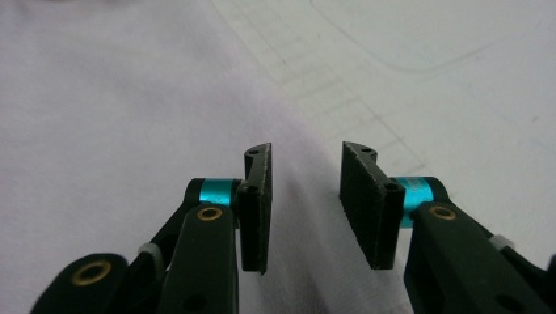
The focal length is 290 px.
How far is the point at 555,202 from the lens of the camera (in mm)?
129

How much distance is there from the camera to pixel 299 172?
153 mm

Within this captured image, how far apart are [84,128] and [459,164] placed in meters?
0.231

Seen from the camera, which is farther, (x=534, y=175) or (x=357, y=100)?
(x=357, y=100)

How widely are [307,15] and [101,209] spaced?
0.214m

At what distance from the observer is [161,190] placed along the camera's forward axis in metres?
0.157

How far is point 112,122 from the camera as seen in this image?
19.4 cm

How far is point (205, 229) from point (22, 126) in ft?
0.719

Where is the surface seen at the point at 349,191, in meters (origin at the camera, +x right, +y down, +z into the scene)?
(0.026, 0.013, 0.102)

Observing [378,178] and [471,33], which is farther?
[471,33]

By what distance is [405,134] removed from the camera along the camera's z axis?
6.29 inches

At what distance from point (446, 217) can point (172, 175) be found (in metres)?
0.138

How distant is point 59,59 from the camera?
9.82 inches

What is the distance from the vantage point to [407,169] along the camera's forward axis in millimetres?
147

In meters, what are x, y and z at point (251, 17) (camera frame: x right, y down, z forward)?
(-0.024, -0.125, 0.254)

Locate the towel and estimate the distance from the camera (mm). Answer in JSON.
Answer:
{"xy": [131, 111], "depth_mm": 198}

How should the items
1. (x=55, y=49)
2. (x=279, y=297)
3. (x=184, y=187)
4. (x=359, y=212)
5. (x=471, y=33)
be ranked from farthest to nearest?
(x=55, y=49) → (x=471, y=33) → (x=184, y=187) → (x=279, y=297) → (x=359, y=212)

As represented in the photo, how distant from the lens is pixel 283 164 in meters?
0.158
